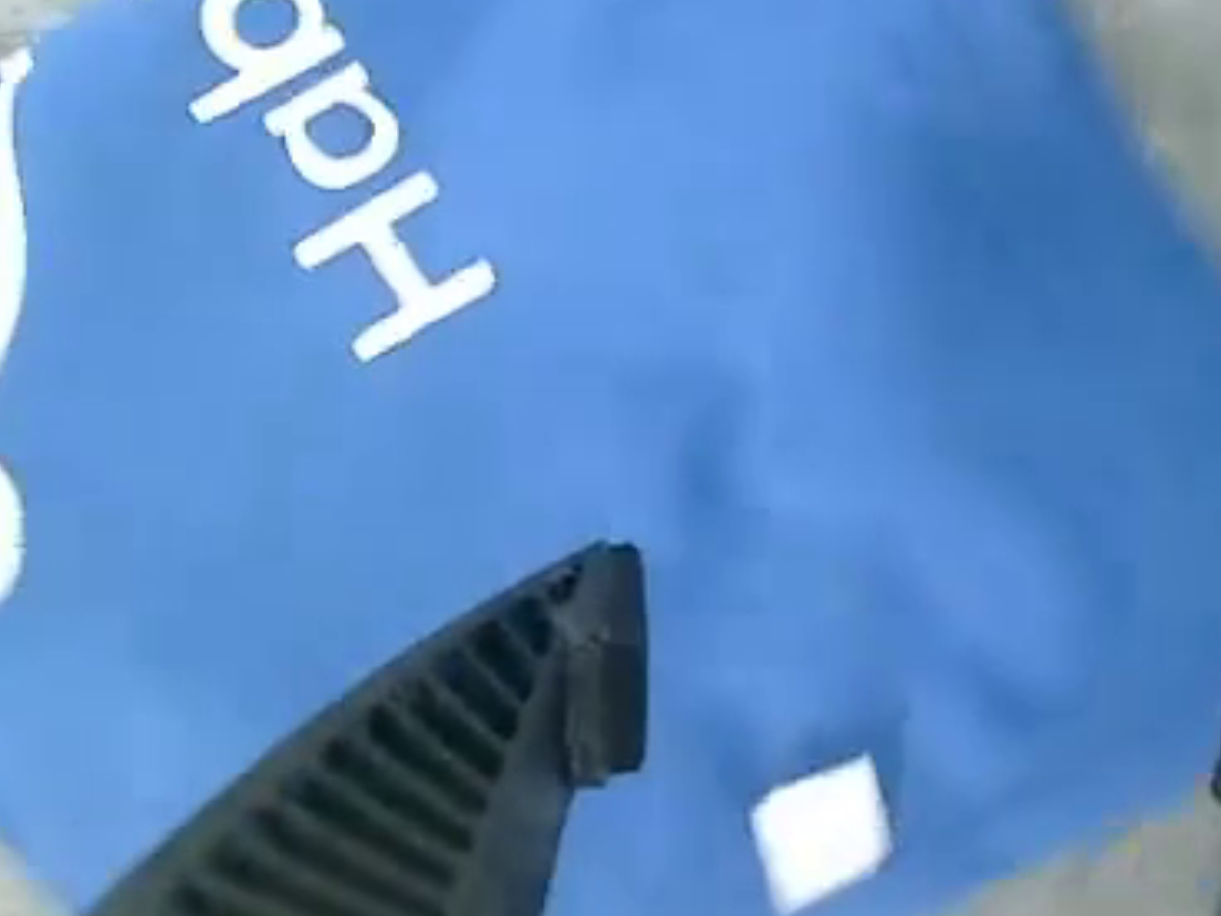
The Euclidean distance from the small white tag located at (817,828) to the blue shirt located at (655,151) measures 0.10 meters.
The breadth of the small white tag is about 0.02 meters.
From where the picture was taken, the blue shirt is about 0.20 meters away.
